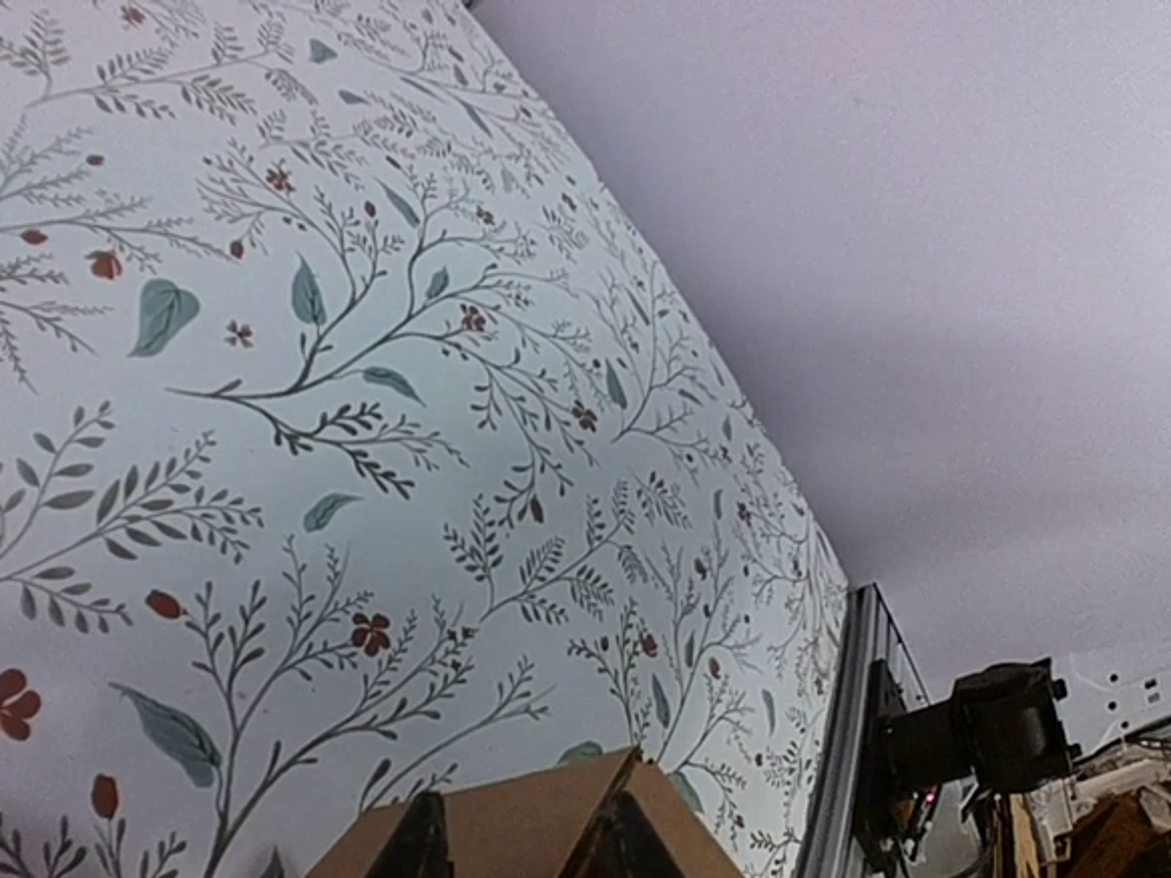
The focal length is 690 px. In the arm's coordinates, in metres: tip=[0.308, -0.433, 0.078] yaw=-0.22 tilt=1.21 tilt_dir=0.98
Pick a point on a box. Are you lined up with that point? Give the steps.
Box: at (525, 832)
Where the gripper would land if it went straight down: (276, 836)
Error right in the image ≈ 0.010 m
Error up in the image ≈ 0.000 m
Image right, in the arm's axes = (cos(yaw), sin(yaw)) = (cos(-0.22), sin(-0.22)) = (0.976, -0.218)
Image up, in the arm's axes = (-sin(yaw), cos(yaw)) = (0.218, 0.976)
Move = error right · image right + error up · image up = 0.010 · (0.976, -0.218) + 0.000 · (0.218, 0.976) = (0.010, -0.002) m
New position = tip + move = (0.308, -0.433) + (0.010, -0.002) = (0.318, -0.435) m
Distance to move = √(0.010² + (-0.002)²) = 0.010 m
Lined up (within 0.02 m)? 0.010 < 0.02, so yes
